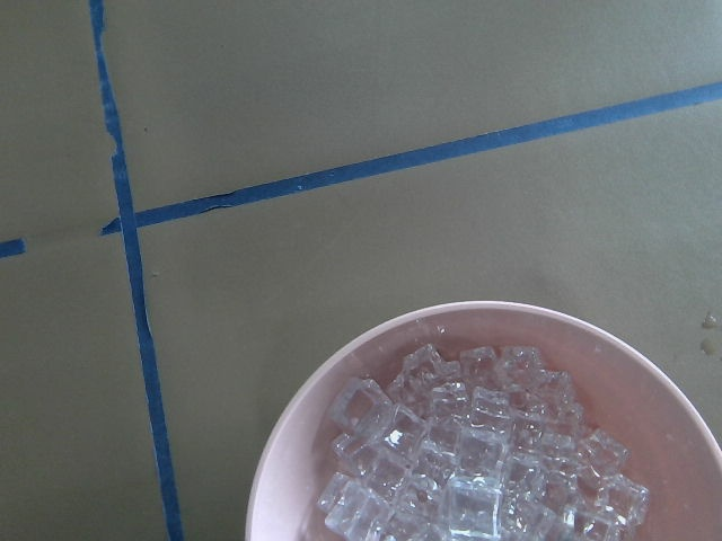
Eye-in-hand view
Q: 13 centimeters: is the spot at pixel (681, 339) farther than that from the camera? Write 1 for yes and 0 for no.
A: 1
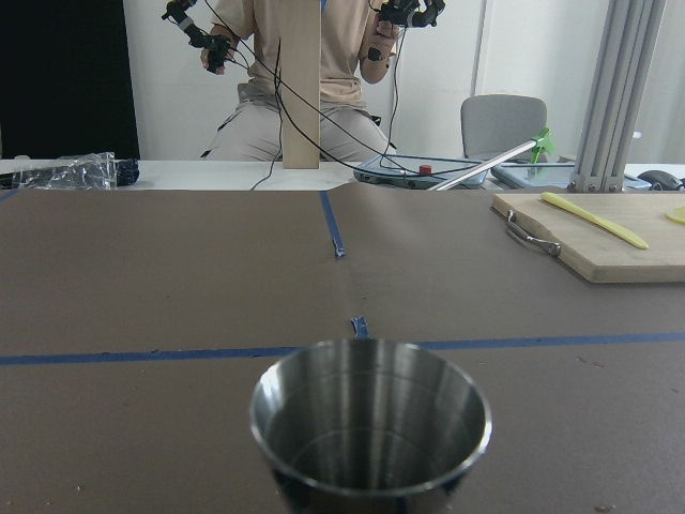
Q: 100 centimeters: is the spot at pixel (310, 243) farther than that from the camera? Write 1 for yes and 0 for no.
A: 0
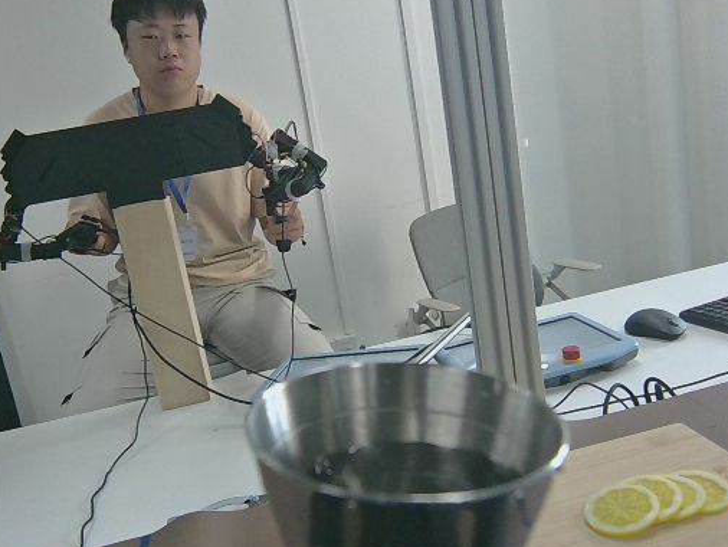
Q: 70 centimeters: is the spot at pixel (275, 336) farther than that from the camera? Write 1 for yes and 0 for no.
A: 1
